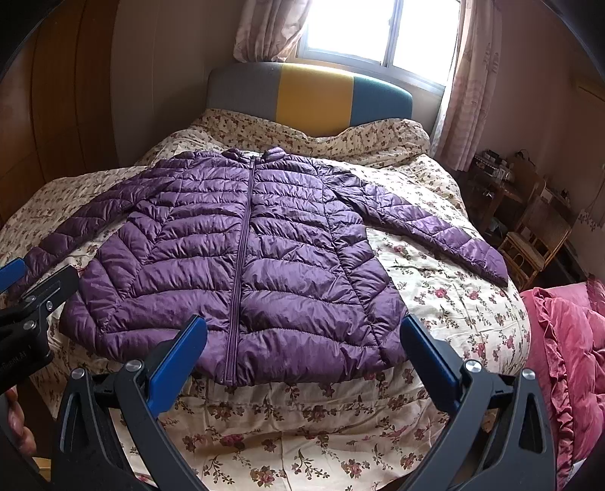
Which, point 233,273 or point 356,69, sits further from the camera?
point 356,69

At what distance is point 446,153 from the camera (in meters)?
1.214

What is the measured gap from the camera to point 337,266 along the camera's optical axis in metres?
0.323

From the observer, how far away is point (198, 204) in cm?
37.5

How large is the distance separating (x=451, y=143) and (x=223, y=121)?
137.4 centimetres

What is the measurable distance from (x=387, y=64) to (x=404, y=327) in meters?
1.657

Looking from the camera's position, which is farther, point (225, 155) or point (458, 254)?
point (225, 155)

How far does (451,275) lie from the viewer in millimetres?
370

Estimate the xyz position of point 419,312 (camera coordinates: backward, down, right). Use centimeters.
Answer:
(-29.5, 8.5, 16.8)

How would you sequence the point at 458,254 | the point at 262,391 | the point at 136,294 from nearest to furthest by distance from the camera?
the point at 262,391, the point at 136,294, the point at 458,254

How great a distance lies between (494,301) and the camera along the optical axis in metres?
0.328

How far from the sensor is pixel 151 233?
0.308 metres

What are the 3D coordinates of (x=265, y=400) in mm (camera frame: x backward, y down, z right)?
(-196, 147, -37)

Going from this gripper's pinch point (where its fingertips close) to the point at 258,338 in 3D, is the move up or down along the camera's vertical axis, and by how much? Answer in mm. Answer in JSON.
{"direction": "down", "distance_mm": 47}

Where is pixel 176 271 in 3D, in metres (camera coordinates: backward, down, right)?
(-0.257, 0.023, -0.156)

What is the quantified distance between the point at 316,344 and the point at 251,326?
0.068 meters

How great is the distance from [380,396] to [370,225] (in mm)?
325

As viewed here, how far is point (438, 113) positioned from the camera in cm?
115.4

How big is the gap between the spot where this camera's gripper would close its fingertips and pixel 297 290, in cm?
14.5

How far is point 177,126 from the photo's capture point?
49.01 inches

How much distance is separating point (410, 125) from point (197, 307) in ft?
4.278

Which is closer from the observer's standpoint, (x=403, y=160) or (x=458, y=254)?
(x=458, y=254)

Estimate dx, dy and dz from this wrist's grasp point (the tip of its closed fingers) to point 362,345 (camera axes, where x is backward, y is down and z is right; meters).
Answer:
(-0.096, 0.060, 0.062)

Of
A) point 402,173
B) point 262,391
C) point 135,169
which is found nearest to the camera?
point 262,391

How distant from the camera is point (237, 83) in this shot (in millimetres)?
895

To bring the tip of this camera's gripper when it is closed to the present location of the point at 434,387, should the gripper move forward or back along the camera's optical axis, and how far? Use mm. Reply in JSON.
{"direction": "back", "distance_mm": 59}
